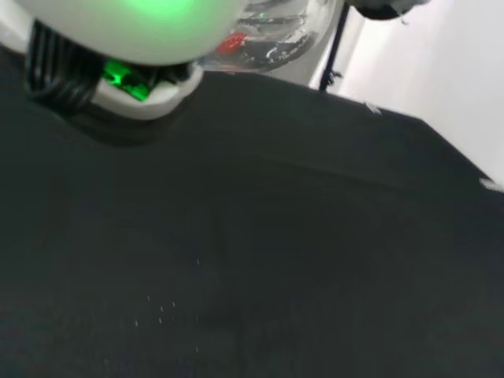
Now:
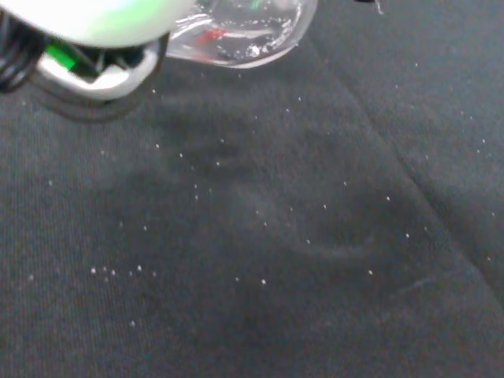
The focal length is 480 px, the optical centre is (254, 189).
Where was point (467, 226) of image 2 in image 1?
out of view
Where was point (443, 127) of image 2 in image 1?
out of view
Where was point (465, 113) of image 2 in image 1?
out of view
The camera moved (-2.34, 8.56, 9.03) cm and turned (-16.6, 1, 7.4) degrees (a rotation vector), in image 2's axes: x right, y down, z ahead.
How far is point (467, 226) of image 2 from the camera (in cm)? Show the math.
In image 1: out of view, so can't triangulate
Depth by eye ≈ 14.5 cm
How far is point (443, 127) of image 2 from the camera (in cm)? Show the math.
In image 1: out of view, so can't triangulate
Depth by eye ≈ 18.2 cm
